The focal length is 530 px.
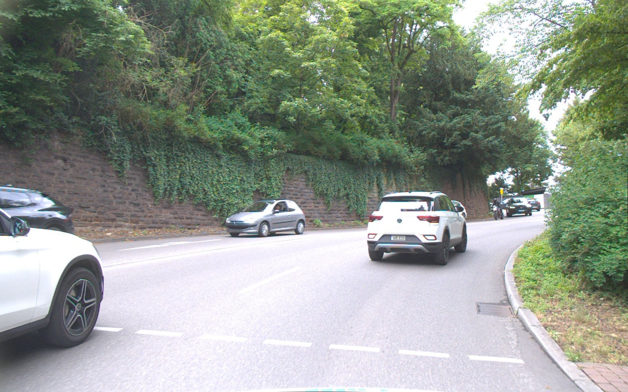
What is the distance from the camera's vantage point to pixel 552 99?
14.9 meters

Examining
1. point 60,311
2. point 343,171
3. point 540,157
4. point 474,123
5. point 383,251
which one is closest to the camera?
point 60,311

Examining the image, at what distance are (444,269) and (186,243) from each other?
28.6ft

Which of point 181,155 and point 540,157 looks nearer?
point 181,155

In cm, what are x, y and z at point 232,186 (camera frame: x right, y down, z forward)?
(-398, -29, 2423)

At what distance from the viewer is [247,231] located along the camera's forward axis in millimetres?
20135

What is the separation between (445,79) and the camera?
1454 inches

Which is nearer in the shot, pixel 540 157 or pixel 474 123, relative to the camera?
pixel 474 123

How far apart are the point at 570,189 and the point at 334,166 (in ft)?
72.0

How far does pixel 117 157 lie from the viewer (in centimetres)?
1936

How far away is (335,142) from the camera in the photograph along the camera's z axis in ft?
100

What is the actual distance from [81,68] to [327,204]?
52.1 ft

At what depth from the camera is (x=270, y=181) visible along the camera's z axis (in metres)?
26.3

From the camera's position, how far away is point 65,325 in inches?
190

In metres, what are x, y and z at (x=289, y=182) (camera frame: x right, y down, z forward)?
(-1.56, -0.51, 27.64)

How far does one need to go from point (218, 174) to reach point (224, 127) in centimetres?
263

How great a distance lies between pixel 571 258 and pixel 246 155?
1948 cm

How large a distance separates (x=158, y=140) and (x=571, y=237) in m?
17.1

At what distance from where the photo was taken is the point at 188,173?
871 inches

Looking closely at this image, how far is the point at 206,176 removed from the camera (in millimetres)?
23167

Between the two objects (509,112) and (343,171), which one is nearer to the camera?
(343,171)

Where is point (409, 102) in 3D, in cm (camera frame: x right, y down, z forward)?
(673, -642, 3907)

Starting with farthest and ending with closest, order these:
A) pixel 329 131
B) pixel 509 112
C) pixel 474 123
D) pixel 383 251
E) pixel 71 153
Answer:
pixel 509 112 > pixel 474 123 > pixel 329 131 > pixel 71 153 > pixel 383 251
